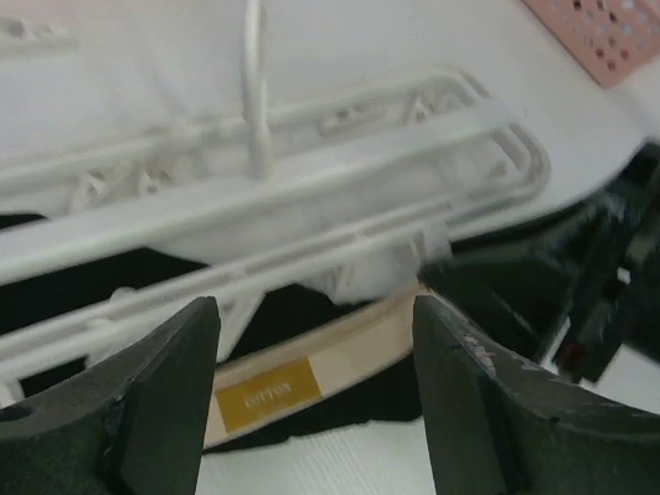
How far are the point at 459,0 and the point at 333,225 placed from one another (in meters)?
0.26

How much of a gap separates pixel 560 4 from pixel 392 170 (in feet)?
0.78

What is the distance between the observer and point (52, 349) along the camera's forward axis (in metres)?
0.26

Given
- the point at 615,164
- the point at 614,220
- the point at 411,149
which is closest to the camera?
the point at 614,220

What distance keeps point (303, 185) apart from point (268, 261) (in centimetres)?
5.3

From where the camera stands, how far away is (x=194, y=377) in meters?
0.12

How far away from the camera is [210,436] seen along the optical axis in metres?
0.28

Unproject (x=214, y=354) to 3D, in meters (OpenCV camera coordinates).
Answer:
(-0.031, 0.028, 0.141)

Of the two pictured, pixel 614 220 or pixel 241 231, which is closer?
pixel 614 220

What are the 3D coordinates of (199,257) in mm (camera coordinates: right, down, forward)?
(-82, 6, 335)

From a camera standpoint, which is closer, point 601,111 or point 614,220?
point 614,220

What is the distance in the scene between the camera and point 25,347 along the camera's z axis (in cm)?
26.2

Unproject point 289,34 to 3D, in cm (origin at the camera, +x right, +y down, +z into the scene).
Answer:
(-3.1, -16.5, 41.1)

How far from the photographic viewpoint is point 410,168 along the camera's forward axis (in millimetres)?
403

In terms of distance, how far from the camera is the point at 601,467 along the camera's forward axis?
0.05 m

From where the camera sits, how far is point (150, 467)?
0.09m

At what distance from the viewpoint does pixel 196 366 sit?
0.12 meters

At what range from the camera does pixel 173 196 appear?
0.31 metres

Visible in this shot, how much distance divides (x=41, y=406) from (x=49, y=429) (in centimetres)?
1.6

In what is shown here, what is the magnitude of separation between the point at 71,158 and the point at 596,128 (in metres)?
0.42

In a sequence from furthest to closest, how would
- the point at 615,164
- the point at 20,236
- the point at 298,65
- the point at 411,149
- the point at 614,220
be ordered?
the point at 615,164 → the point at 298,65 → the point at 411,149 → the point at 20,236 → the point at 614,220

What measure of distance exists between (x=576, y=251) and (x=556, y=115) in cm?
28.5

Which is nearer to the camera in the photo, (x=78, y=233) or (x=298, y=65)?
(x=78, y=233)
